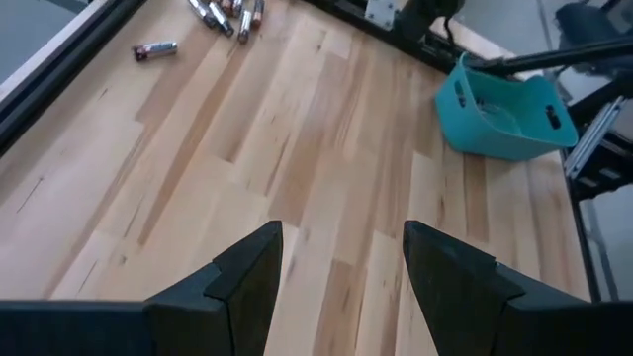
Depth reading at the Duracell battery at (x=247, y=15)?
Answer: approximately 44.7cm
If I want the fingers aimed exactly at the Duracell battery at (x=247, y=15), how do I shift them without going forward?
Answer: 11.1cm left, 12.1cm up
